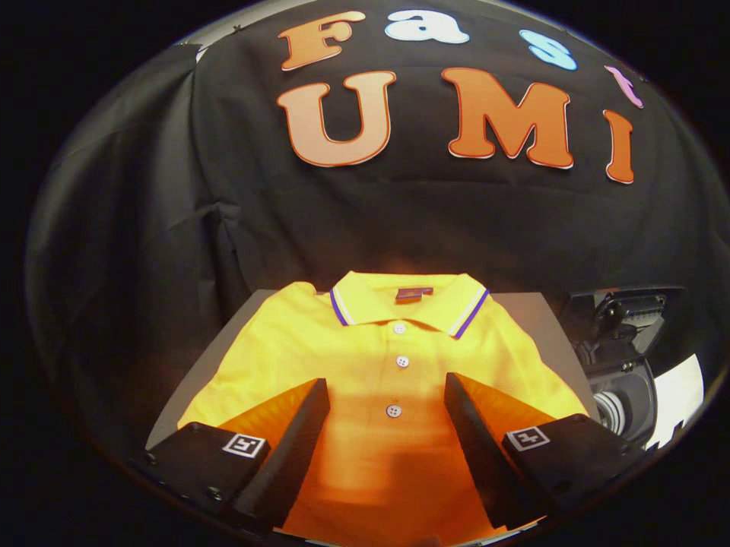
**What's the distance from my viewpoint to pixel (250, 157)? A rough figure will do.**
61 cm

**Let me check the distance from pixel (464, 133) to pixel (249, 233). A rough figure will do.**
74 cm

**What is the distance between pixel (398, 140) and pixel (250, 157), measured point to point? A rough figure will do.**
44 cm

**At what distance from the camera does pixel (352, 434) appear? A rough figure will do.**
12 cm

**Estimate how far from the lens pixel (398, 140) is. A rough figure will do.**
53 cm

